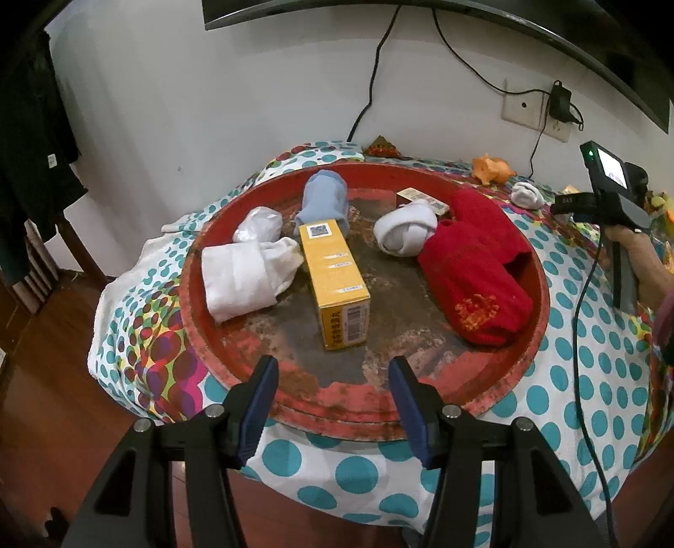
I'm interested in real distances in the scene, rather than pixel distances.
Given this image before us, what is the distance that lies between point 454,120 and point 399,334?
0.431 meters

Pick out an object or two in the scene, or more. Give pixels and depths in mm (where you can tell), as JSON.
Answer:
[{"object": "white sock ball", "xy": [405, 232], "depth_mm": 216}, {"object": "round red tray", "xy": [211, 337]}, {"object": "pale blue sock", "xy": [324, 202], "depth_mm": 236}, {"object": "folded white cloth", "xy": [244, 278], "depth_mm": 181}]

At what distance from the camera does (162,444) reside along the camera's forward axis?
0.194 feet

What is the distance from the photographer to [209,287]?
174 millimetres

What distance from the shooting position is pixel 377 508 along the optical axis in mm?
112

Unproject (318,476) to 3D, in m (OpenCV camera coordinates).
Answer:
(-0.008, 0.110, 0.125)

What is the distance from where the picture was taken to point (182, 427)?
6.8cm

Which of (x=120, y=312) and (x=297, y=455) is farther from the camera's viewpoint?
(x=120, y=312)

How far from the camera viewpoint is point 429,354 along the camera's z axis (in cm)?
17.4

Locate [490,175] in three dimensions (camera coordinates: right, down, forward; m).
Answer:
(0.262, -0.191, 0.340)

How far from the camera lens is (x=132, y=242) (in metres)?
0.813

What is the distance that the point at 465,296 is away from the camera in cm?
17.0

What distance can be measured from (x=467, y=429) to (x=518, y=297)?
0.431 ft

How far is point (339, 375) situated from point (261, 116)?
0.514 metres

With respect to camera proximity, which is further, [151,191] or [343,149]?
[151,191]

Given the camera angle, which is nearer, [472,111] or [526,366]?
[526,366]

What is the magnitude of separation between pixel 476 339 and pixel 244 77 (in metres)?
0.575

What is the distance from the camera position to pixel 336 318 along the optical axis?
0.155 m
